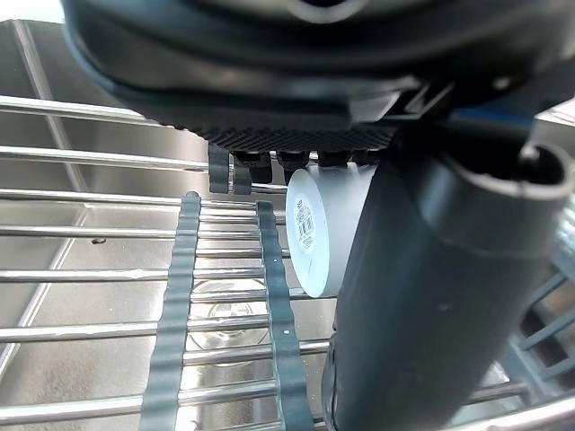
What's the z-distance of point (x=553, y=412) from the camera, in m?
Around 0.106 m.
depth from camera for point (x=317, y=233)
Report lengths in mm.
The depth is 110 mm.
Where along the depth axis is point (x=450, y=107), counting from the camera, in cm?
Maybe 4.8 cm.
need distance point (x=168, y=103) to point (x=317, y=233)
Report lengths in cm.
Around 7.3 cm.
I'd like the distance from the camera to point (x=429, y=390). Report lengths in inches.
About 2.4 in.
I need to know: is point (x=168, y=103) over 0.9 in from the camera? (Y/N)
Y
